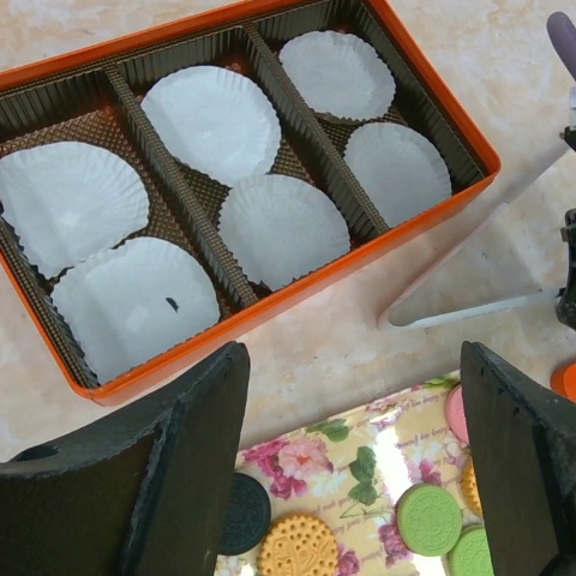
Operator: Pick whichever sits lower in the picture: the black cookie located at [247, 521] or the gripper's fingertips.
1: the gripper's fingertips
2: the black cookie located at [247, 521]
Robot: 2
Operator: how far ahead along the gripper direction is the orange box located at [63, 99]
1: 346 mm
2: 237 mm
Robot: 2
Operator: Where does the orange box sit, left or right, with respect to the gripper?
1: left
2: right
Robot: 1
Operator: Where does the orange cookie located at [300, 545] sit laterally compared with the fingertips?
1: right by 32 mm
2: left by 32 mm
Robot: 2
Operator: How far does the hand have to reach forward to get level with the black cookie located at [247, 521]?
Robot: 11 mm
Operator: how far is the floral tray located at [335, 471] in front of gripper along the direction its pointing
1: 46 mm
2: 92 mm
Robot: 1
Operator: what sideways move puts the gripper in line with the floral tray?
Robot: left by 12 mm
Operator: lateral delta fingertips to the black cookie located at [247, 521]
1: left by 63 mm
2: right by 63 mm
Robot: 1
